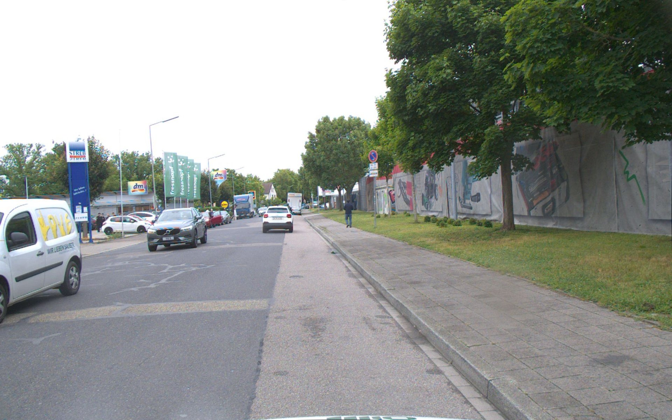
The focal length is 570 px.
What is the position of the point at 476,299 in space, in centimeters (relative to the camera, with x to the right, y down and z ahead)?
(190, 124, 798)

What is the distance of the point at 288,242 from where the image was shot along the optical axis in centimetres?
2425

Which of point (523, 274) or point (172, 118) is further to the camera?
point (172, 118)

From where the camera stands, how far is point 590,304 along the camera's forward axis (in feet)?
22.8

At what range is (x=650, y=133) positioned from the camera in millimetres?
9142

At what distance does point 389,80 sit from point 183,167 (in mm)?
42564

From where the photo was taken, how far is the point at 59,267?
10.1 metres

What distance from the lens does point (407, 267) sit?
1198 centimetres

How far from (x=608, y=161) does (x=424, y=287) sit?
30.8 feet

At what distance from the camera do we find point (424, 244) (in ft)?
55.4

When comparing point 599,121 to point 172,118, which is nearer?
point 599,121

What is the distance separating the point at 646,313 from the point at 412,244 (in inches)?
462

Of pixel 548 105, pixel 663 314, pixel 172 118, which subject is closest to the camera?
pixel 663 314

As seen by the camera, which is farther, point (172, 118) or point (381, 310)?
point (172, 118)

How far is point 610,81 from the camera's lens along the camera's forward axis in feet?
27.9

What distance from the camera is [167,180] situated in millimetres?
52205

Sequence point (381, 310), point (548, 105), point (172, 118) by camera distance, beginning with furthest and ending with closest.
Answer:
point (172, 118), point (548, 105), point (381, 310)

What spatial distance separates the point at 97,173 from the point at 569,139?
32.6 metres

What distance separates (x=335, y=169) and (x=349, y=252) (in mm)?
42068

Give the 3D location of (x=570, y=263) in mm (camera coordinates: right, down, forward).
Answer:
(4018, 956, 9903)

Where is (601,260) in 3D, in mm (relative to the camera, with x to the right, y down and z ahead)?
(4549, 900, 9904)

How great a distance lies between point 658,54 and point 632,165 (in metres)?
6.32

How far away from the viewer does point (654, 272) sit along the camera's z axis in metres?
8.17
